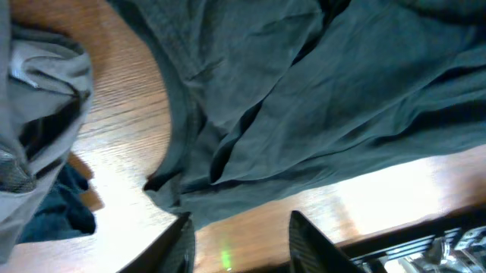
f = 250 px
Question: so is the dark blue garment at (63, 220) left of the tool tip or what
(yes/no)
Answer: Yes

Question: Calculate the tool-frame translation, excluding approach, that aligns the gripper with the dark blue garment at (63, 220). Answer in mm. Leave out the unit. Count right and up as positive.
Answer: (-161, -91)

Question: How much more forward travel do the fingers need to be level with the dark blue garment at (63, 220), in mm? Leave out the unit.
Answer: 92

